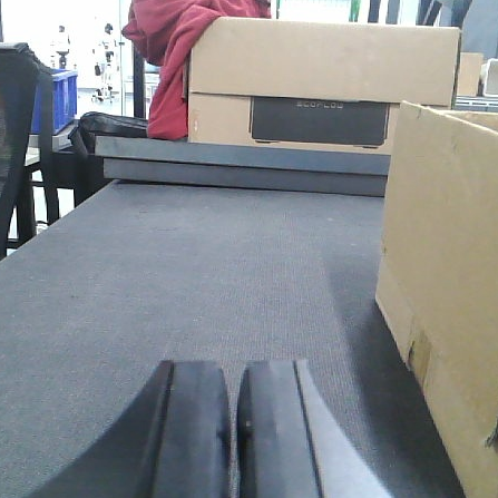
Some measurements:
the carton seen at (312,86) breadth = 21 cm.
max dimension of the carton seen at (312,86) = 45 cm.
